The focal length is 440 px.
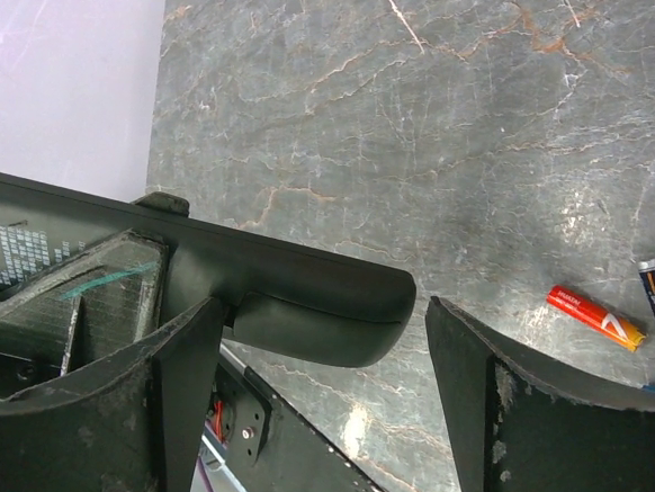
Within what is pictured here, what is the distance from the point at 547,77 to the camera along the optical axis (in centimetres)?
22.3

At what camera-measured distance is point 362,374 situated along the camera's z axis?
1.039ft

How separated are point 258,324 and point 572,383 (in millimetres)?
100

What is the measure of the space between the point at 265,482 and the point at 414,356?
0.219 meters

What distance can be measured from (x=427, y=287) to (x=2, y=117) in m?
0.543

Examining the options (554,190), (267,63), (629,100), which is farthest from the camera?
(267,63)

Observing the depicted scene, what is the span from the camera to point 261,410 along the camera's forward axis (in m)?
0.391

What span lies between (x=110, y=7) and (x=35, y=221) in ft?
1.775

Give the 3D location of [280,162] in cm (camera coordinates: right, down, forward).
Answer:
(-4.0, -7.1, 37.9)

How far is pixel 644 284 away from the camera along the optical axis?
0.617ft

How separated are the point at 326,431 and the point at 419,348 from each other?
120mm

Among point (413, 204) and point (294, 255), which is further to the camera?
point (413, 204)

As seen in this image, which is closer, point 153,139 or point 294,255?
point 294,255

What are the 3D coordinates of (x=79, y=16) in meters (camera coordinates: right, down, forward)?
(-0.301, -0.279, 0.535)

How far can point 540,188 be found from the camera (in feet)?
0.742

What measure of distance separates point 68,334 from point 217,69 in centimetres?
36.6

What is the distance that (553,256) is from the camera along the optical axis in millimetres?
223

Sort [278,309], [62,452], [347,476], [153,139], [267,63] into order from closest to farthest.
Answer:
1. [62,452]
2. [278,309]
3. [347,476]
4. [267,63]
5. [153,139]

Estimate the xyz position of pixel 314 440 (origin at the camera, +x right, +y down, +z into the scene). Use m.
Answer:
(-0.011, 0.159, 0.354)

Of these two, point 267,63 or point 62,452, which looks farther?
point 267,63

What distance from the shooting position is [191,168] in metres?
0.494

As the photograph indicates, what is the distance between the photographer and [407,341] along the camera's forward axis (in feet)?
0.945

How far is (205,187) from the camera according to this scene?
472mm
